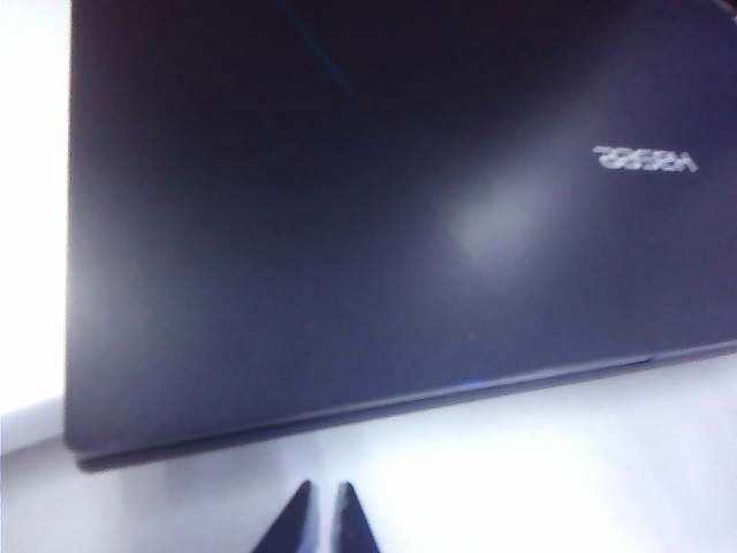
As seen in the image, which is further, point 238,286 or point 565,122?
point 565,122

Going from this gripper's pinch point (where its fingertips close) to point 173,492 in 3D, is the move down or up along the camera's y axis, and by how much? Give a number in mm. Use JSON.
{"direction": "down", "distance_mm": 24}

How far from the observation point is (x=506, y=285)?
0.138m

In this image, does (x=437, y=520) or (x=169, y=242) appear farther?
(x=437, y=520)

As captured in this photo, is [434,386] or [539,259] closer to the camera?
[434,386]

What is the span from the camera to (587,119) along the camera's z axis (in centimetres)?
20.0

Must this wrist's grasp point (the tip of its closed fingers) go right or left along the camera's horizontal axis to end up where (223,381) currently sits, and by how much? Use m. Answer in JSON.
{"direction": "left", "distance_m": 0.021}

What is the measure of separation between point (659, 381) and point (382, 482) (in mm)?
140

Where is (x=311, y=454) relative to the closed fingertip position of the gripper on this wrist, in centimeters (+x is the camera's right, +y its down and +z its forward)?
(-1.2, 1.9, 7.4)

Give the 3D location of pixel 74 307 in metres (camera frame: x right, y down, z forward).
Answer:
(-0.058, 0.006, 0.100)

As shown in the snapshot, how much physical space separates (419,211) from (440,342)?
0.133ft

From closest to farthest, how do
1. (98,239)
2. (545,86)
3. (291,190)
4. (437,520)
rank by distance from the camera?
1. (98,239)
2. (291,190)
3. (437,520)
4. (545,86)

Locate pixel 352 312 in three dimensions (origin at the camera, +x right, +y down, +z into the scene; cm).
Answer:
(-0.6, 0.8, 11.9)

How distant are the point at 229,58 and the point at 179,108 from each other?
29 millimetres

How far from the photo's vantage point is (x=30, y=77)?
0.156m

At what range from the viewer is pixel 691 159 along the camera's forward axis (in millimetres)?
207

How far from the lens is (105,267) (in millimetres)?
107

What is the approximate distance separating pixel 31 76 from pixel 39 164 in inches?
1.44

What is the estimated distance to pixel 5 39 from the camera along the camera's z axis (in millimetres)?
161

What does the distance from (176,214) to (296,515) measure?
72mm

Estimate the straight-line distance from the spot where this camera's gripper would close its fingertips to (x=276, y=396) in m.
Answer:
0.020

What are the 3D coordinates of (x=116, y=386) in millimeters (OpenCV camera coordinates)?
(-47, 20, 95)

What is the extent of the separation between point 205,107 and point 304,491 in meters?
0.105

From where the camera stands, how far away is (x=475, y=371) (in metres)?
0.120

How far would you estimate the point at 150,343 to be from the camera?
0.101 m

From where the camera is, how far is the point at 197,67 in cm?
15.1

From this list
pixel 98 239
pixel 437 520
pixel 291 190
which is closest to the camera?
pixel 98 239
